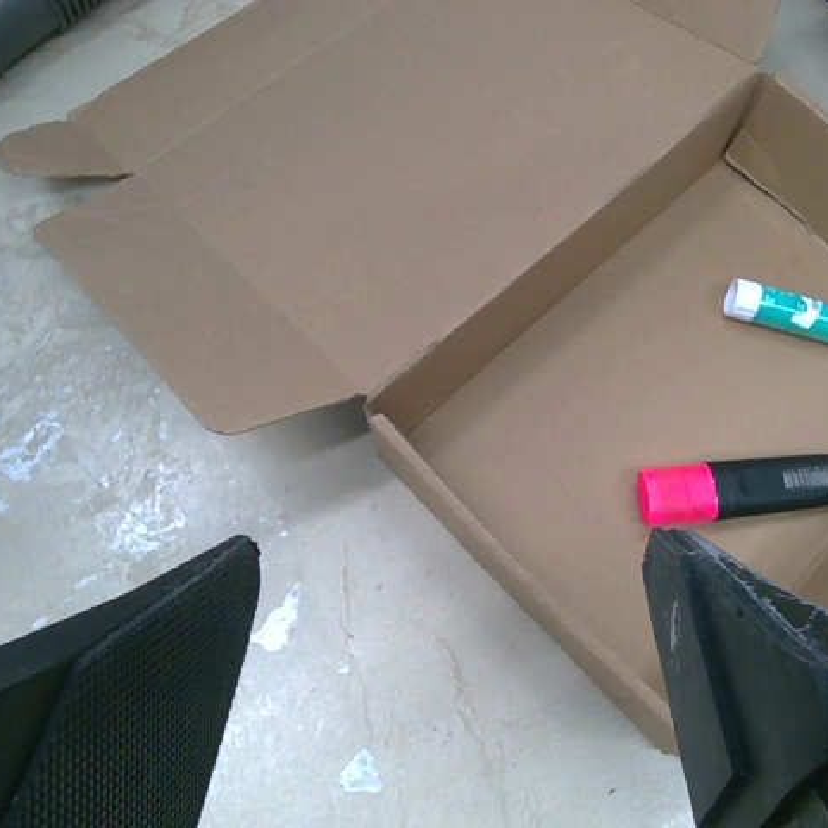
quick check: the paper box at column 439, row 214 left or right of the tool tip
Left, no doubt.
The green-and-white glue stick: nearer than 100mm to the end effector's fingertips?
No.
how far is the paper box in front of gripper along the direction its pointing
206mm more.
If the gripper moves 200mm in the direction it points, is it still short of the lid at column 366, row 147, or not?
Yes.
